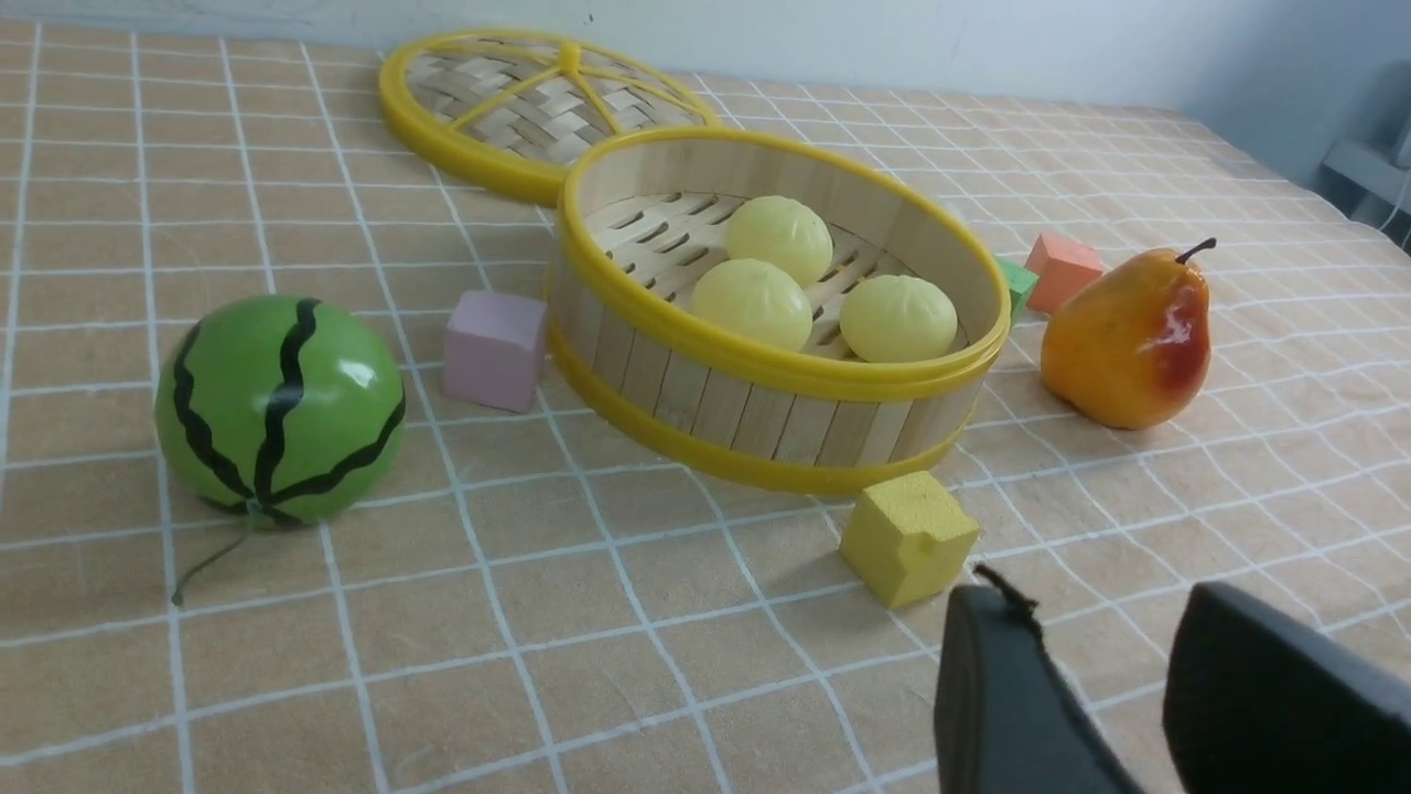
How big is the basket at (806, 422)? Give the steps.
Physical span ~ 19.4 cm
Edges: (560, 243), (981, 384)
Span in the image = sqrt((981 - 560)**2 + (384 - 243)**2) = 444 px
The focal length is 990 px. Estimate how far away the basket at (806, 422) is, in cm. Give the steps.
Depth = focal length * physical span / span in the image = 990 * 19.4 / 444 = 43.3 cm
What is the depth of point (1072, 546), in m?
0.447
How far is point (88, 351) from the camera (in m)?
0.393
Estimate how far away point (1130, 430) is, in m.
0.535
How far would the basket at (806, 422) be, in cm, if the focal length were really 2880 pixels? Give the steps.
Depth = focal length * physical span / span in the image = 2880 * 19.4 / 444 = 125.8 cm
